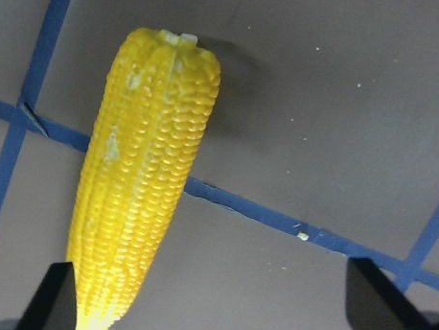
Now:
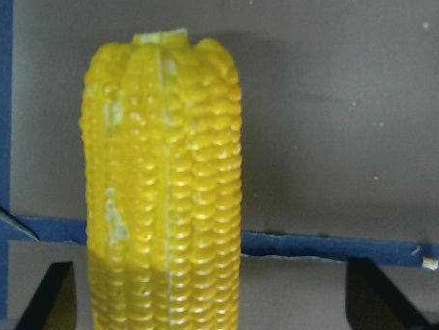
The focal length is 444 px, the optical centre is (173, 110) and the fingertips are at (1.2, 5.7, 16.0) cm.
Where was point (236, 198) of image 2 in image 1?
[191, 156]
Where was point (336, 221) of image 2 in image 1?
[252, 190]
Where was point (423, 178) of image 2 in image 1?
[318, 182]
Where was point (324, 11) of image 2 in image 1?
[296, 51]
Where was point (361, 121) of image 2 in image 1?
[292, 132]
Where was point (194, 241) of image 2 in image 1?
[157, 175]
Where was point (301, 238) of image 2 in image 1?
[225, 193]
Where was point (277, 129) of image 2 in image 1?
[235, 118]
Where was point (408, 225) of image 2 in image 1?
[298, 208]
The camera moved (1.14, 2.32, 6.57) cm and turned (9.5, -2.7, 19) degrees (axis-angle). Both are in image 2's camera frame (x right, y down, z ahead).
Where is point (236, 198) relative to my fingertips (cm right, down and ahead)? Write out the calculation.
Match in image 1: (191, 156)
Lens distortion: small
Corrected for the turn = (191, 156) rotated by (-9.5, 2.7, -19) degrees = (239, 219)
Disparity in y = 219 − 198 = 21 px
Pixels from centre = 219 − 110 = 109 px
Depth = (focal length × move down − pixels from centre × move ahead) ÷ disparity = (444 × 2.32 − 109 × 6.57) ÷ 21 = (1030.08 − 716.13) ÷ 21 = 313.95 ÷ 21 = 14.9 cm
Right of the camera = (x − centre x) × depth ÷ focal length = (236 − 173) × 14.9 ÷ 444 = 2.1 cm
Down from the camera = (y − centre y) × depth ÷ focal length = (198 − 110) × 14.9 ÷ 444 = 3.0 cm
Offset = (right, down, depth) − fingertips = (2.1, 3.0, 14.9) − (1.2, 5.7, 16.0) = (0.9, -2.7, -1.1) cm
Between the fingers? no
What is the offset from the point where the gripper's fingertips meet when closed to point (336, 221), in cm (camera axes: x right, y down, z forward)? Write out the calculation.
Match in image 1: (252, 190)
Lens distortion: small
Corrected for the turn = (252, 190) rotated by (-9.5, 2.7, -19) degrees = (313, 233)
Disparity in x = 313 − 336 = -23 px
Pixels from centre = 313 − 173 = 140 px
Depth = (focal length × move right − pixels from centre × move ahead) ÷ disparity = (444 × 1.14 − 140 × 6.57) ÷ (-23) = (506.16 − 919.8) ÷ (-23) = -413.64 ÷ (-23) = 18.0 cm
Right of the camera = (x − centre x) × depth ÷ focal length = (336 − 173) × 18.0 ÷ 444 = 6.6 cm
Down from the camera = (y − centre y) × depth ÷ focal length = (221 − 110) × 18.0 ÷ 444 = 4.5 cm
Offset = (right, down, depth) − fingertips = (6.6, 4.5, 18.0) − (1.2, 5.7, 16.0) = (5.4, -1.2, 2.0) cm
Between the fingers? no
